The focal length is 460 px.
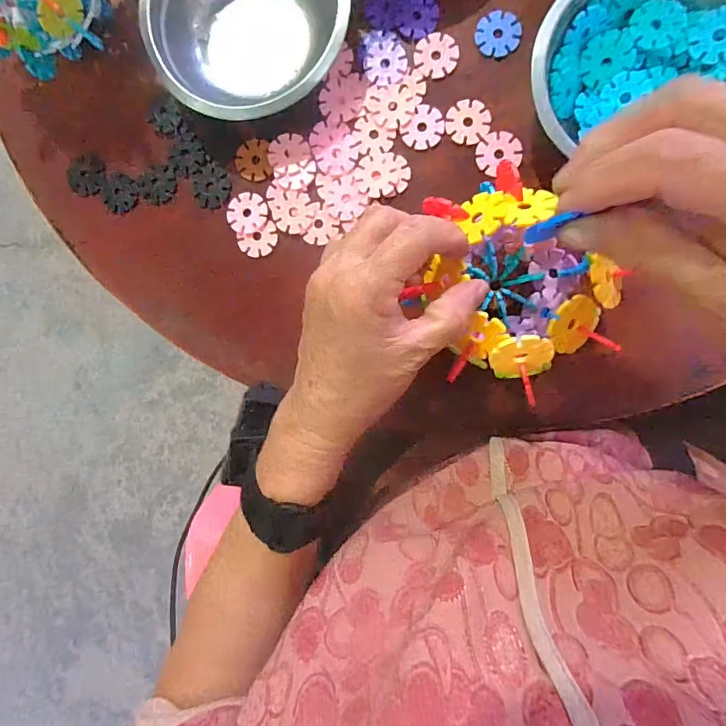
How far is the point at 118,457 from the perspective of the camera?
94.8cm

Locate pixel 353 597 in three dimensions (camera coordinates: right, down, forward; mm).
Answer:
(-7, 112, 241)

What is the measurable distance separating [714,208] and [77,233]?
1.318 ft

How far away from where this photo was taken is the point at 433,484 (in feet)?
0.983

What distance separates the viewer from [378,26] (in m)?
0.318

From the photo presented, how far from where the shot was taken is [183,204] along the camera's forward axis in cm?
34.8

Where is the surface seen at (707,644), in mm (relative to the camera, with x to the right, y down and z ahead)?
(124, 100, 189)

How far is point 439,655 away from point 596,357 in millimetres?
252

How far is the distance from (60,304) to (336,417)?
3.098ft

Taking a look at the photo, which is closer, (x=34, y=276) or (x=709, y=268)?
(x=709, y=268)

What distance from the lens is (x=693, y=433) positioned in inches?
15.81

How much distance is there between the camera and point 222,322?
1.185 ft

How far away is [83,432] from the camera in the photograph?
0.942 metres

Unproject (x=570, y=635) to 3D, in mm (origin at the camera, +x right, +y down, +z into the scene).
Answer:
(83, 109, 209)

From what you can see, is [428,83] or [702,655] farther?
[428,83]

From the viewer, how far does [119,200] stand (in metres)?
0.348

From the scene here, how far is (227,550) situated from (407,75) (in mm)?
340

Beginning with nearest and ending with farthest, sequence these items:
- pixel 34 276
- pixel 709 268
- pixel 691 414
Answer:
pixel 709 268 < pixel 691 414 < pixel 34 276

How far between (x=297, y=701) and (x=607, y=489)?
181mm

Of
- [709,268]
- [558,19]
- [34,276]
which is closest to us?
[709,268]

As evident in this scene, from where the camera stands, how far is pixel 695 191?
0.460 feet

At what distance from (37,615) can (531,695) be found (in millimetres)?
1165

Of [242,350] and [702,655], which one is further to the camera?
[242,350]
